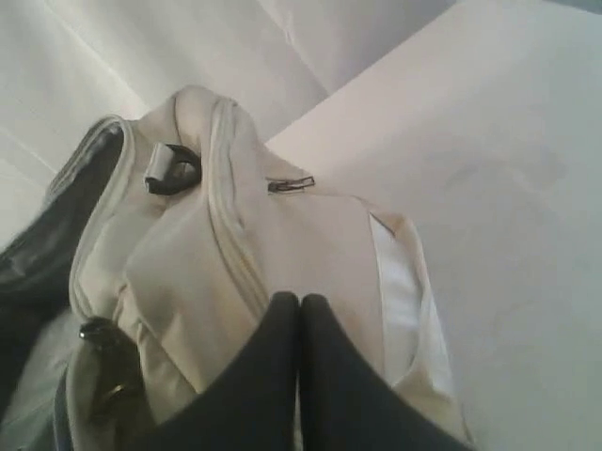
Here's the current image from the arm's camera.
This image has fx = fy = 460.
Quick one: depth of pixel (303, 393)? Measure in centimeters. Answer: Approximately 9.5 centimeters.
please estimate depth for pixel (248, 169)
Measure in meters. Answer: Roughly 0.242 meters from the viewpoint.
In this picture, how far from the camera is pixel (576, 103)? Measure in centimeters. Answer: The depth is 38.1 centimeters.
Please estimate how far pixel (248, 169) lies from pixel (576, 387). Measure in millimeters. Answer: Approximately 198 millimeters.
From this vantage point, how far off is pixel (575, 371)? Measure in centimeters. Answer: 23.8 centimeters from the camera.
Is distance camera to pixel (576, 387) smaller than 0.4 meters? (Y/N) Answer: Y
